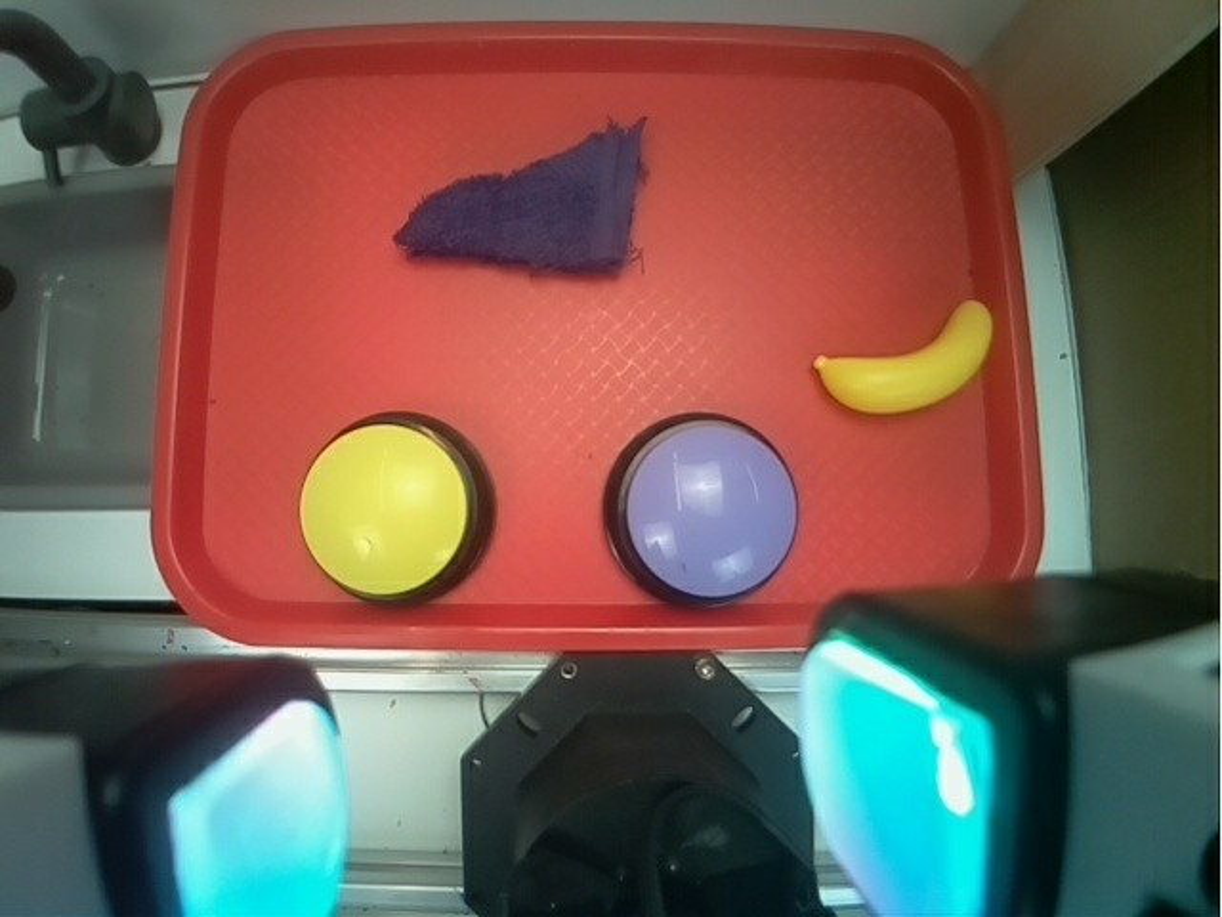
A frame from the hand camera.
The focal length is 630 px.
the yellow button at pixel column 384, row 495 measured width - 6.8 centimeters
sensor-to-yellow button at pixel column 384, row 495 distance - 24.9 centimeters
